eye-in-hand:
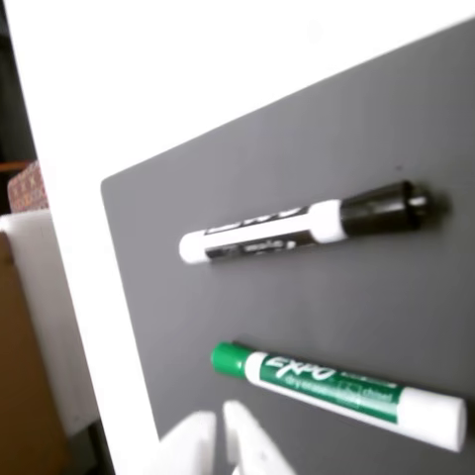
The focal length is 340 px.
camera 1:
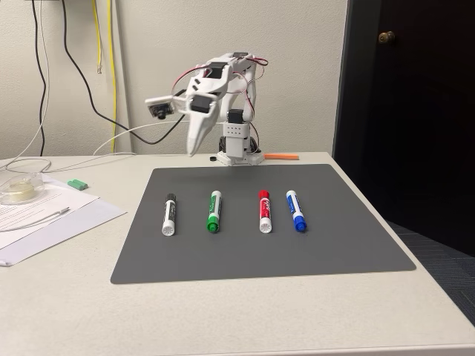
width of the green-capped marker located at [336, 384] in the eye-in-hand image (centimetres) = 2
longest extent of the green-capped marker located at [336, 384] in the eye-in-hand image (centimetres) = 12
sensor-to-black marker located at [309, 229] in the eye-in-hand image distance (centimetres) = 14
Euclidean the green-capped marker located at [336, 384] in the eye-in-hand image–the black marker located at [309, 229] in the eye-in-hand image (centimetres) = 7
